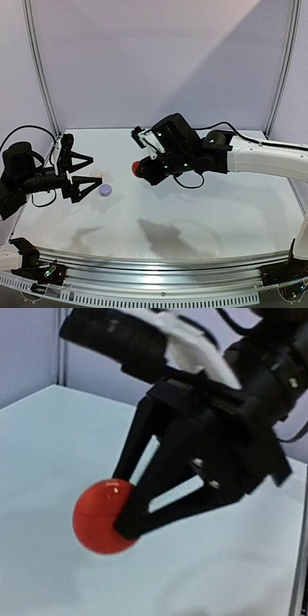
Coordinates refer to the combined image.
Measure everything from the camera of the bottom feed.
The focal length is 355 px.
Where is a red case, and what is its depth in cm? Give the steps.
Location: (104, 516)
Endpoints: (101, 481), (106, 555)
Apparent span = √((106 - 101)² + (555 - 481)²) = 74 px
Physical span ≈ 4.5 cm
Distance from the camera = focal length × physical span / apparent span = 355 × 4.5 / 74 = 21.6 cm
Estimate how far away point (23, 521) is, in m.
0.508
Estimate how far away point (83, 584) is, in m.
0.425
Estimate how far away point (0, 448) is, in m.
0.666
